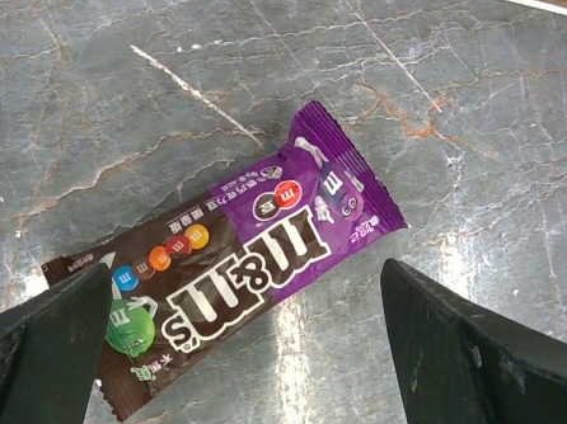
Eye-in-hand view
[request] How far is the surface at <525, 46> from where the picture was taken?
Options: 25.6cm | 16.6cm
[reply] 25.6cm
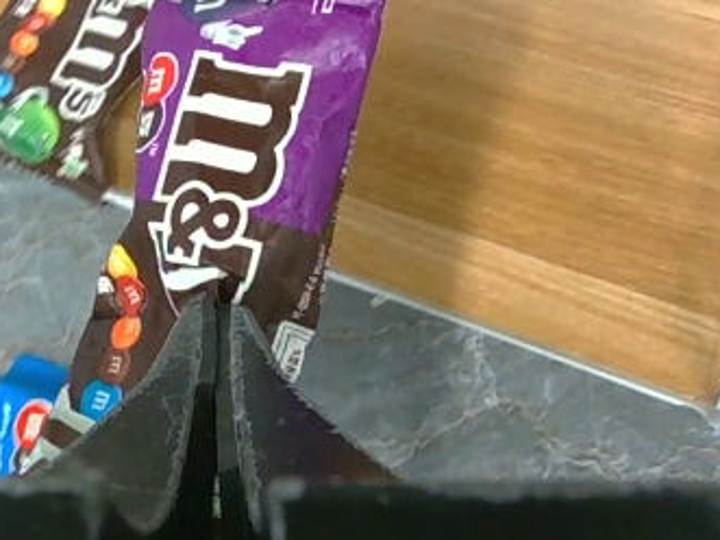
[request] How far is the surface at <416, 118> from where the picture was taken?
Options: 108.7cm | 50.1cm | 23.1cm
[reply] 23.1cm
